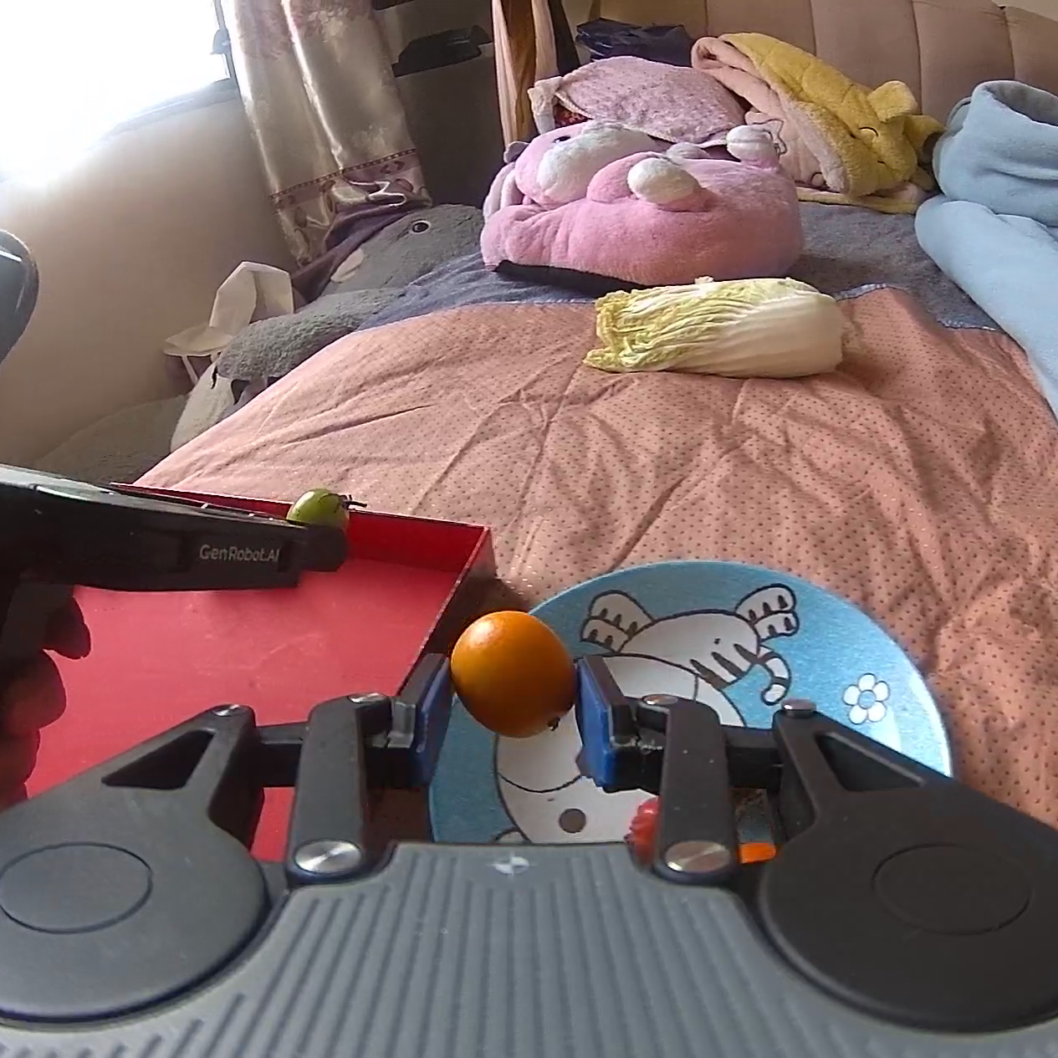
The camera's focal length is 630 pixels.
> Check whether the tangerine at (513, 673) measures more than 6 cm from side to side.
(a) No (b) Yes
a
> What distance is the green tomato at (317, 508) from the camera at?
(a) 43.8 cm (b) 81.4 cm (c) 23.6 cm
c
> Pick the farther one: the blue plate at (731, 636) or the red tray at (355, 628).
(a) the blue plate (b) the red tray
b
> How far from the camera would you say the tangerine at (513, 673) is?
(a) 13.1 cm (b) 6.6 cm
a
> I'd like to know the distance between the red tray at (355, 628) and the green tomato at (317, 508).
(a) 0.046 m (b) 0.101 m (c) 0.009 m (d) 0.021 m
b
